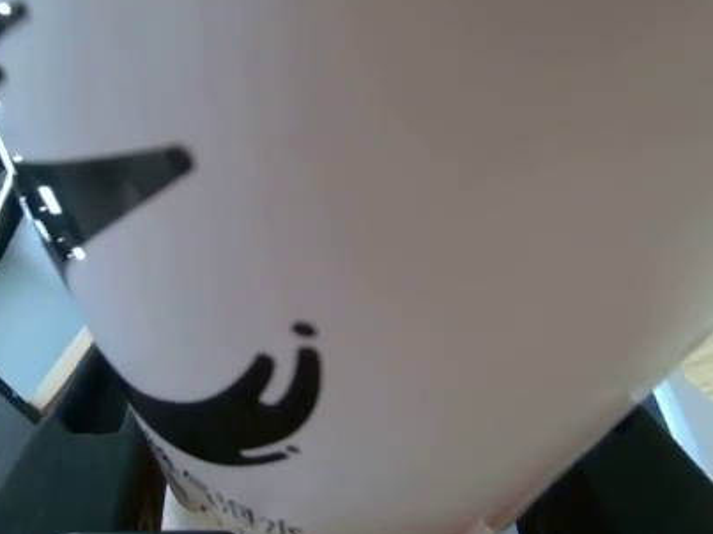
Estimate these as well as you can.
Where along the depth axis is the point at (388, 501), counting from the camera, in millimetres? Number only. 66
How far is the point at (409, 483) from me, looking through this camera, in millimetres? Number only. 64
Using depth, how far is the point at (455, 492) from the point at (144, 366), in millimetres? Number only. 38
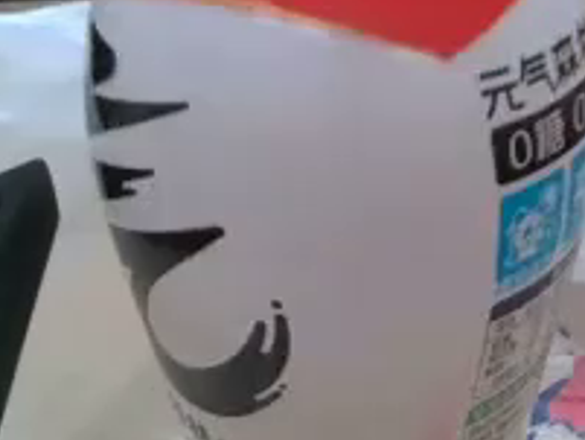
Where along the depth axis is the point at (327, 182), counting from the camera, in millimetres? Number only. 95
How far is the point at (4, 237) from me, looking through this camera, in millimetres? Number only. 103
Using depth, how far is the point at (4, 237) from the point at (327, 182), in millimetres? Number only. 35
